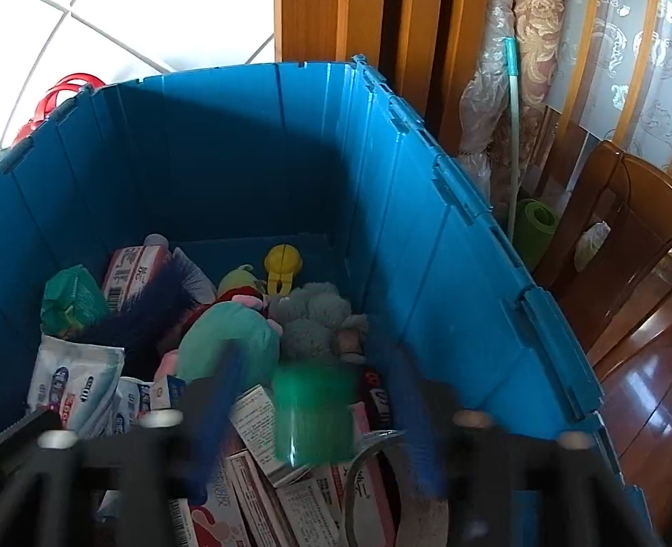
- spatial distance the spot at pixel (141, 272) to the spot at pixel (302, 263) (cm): 23
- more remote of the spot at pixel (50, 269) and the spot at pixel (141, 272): spot at pixel (141, 272)
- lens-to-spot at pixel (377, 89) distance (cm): 34
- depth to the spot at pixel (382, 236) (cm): 34
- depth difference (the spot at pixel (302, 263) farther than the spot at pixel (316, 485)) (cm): 32
